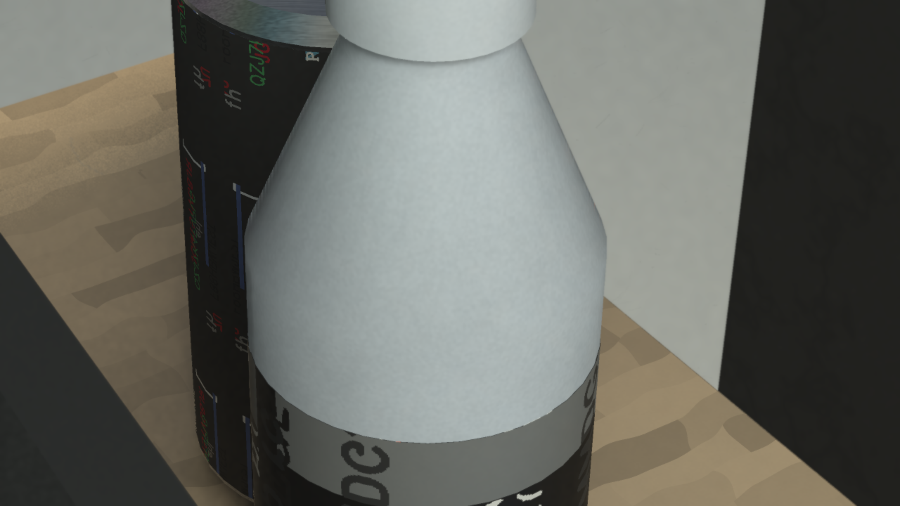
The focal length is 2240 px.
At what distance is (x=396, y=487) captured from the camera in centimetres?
33.5

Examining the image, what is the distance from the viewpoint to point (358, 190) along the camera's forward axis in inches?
12.46

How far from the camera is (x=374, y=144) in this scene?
31.4 cm

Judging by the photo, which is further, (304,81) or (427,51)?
(304,81)

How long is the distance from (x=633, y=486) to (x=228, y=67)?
13.7 centimetres

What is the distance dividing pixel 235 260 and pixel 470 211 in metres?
0.123

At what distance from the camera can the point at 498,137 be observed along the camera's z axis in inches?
12.42

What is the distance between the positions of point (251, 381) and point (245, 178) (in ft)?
0.248

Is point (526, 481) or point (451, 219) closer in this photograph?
point (451, 219)

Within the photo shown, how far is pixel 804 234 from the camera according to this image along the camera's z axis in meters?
0.797

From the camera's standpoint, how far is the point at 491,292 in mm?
319

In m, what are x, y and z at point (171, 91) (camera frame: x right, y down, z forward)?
(-0.075, -0.044, 0.602)

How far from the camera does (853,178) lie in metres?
0.764

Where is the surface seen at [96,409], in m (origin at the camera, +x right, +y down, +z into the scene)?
(-0.037, 0.016, 0.234)

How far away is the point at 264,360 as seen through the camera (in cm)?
33.9

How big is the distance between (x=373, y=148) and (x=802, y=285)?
51.3cm

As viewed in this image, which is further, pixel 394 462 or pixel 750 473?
pixel 750 473

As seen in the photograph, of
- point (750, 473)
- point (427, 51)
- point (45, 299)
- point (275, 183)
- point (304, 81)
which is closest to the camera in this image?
point (45, 299)

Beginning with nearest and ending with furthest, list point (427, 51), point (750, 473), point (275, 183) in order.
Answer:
1. point (427, 51)
2. point (275, 183)
3. point (750, 473)

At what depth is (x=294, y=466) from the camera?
343 mm

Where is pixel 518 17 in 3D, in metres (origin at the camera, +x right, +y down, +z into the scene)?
(0.009, -0.032, 0.309)

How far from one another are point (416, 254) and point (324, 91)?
0.090 feet

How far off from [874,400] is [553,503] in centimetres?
46.5
